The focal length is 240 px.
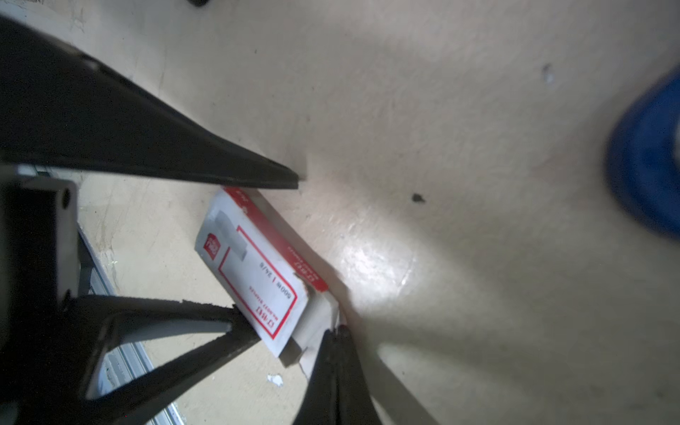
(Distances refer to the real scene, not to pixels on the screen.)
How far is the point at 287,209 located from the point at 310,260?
25 mm

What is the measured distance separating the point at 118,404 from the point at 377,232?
99 millimetres

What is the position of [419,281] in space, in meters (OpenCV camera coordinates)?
(0.029, 0.023, 0.084)

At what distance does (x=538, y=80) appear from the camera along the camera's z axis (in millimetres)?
64

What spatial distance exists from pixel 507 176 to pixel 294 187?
7.8cm

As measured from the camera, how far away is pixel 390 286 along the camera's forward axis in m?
0.089

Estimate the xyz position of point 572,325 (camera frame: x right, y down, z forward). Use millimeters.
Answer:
(63, 29, 64)

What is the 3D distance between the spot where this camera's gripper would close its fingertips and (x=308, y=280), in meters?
0.026

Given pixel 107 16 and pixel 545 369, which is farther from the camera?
pixel 107 16

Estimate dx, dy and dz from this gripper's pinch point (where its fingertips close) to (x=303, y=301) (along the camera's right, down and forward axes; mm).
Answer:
(-12, -15, 3)

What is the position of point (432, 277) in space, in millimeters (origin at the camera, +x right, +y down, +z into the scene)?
(33, 22, 81)

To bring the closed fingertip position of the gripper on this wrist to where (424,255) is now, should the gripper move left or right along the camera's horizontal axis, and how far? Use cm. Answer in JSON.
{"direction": "right", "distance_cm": 3.1}

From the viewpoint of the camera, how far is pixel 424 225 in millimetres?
82

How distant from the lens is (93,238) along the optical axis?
251 millimetres

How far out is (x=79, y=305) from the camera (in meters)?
0.093

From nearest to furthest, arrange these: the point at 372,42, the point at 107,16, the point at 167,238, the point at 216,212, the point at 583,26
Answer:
the point at 583,26 → the point at 372,42 → the point at 216,212 → the point at 167,238 → the point at 107,16

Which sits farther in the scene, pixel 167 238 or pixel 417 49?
pixel 167 238

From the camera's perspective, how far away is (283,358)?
0.375ft

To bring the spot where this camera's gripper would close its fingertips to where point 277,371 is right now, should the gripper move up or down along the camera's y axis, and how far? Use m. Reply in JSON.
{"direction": "down", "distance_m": 0.028}

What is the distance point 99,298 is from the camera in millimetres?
99

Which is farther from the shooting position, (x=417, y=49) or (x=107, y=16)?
(x=107, y=16)

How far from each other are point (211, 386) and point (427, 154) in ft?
0.607

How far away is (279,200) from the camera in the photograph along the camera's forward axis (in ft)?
0.376

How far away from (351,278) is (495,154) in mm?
64

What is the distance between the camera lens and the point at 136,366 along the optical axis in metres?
0.216

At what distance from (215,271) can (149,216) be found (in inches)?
4.21

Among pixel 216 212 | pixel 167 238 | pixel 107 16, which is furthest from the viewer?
pixel 107 16
